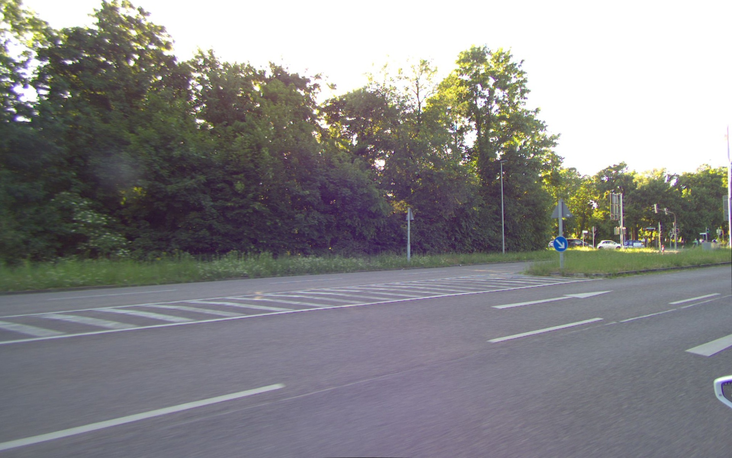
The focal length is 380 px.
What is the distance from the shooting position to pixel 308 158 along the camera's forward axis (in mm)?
23182

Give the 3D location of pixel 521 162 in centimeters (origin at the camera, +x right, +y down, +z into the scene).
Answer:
(1469, -644, 3615)

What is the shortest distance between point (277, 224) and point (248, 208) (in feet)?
7.10

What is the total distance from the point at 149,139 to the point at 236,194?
5514 millimetres

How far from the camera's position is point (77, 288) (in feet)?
42.3

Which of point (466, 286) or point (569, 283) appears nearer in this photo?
point (466, 286)

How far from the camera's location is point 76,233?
67.6 feet

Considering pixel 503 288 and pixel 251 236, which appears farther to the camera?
pixel 251 236

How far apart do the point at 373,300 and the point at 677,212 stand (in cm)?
9407

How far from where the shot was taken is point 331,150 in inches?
1144

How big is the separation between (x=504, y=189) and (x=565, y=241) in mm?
26123

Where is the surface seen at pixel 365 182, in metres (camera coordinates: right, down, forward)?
(-0.20, -3.19, 25.28)

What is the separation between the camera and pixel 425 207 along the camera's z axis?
102ft

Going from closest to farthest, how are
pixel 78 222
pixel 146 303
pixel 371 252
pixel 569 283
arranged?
pixel 146 303, pixel 569 283, pixel 78 222, pixel 371 252

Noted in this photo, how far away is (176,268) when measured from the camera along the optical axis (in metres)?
15.5

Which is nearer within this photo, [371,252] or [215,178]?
[215,178]

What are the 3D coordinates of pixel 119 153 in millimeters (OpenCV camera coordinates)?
(-13681, -4135, 20634)

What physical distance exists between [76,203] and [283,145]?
1117 centimetres

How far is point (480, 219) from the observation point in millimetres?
35338

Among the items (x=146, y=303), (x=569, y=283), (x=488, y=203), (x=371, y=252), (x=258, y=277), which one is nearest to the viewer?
(x=146, y=303)

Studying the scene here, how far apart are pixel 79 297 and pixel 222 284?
3.86 meters

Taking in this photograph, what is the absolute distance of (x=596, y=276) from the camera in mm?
13064

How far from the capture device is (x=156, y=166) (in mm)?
19524
